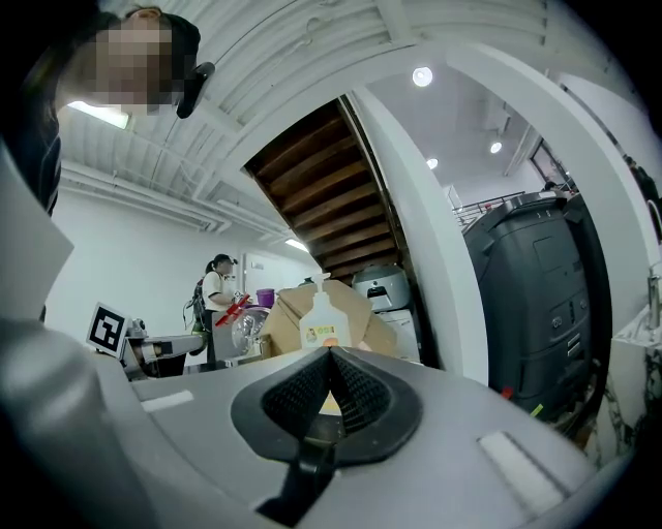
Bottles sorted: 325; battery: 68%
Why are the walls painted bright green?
They aren't green; the walls are white.
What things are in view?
Pump bottle, cardboard, wooden stairs, large dark bin, people, gripper
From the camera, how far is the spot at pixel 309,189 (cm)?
Roughly 180.5cm
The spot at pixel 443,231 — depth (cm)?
Roughly 49.3cm
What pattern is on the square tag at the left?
Black and white blocky squares
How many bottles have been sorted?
325 bottles have been sorted.
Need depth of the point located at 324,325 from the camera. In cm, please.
Roughly 30.2cm
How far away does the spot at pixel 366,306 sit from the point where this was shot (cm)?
Roughly 72.5cm
